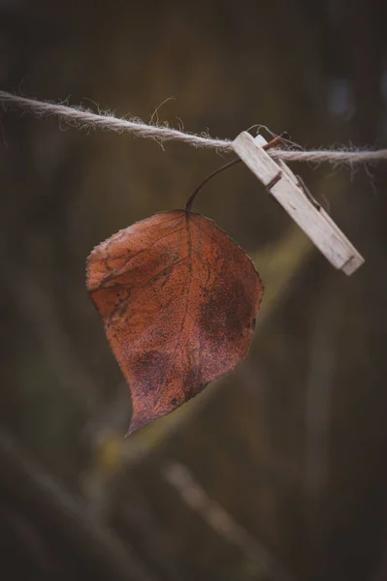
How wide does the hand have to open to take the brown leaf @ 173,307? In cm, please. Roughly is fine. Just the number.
4
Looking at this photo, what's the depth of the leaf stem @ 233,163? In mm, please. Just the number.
182
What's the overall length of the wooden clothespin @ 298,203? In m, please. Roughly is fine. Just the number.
0.04
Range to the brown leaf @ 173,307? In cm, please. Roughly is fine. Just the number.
18
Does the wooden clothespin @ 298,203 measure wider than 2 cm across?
no
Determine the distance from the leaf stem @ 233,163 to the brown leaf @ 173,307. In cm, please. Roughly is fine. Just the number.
4
